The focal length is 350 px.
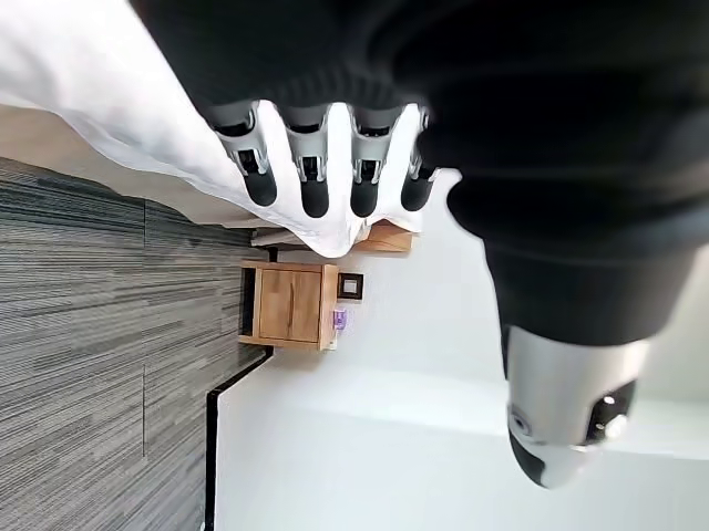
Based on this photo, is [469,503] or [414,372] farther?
[414,372]

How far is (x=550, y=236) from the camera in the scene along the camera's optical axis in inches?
2.52

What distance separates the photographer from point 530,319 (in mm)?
82

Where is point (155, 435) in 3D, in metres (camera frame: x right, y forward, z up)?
(-0.683, 1.149, -0.494)

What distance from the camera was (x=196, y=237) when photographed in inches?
50.09

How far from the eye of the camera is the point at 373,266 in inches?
73.96

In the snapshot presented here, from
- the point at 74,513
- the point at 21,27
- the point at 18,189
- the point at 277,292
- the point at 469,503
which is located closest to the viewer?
the point at 21,27

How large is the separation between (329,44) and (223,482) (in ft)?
5.763

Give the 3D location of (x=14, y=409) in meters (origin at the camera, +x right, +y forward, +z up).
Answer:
(-0.723, 0.713, -0.258)

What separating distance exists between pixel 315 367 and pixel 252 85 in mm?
1835

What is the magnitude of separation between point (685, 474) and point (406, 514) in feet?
3.320

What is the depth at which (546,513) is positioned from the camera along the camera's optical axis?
128.4 cm

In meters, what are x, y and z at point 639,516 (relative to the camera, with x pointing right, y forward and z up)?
(1.005, 1.245, -0.834)

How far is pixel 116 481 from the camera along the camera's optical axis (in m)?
1.005

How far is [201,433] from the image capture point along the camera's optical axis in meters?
1.415

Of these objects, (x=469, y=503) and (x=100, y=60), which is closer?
(x=100, y=60)

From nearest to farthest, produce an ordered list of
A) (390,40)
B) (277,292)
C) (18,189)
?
(390,40)
(18,189)
(277,292)

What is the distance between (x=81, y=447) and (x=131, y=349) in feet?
0.876

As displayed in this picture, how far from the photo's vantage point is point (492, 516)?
1.311m

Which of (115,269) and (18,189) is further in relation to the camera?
(115,269)

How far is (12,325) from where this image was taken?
70.0cm

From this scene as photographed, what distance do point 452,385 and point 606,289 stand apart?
1767 mm

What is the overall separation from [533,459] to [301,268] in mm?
1518
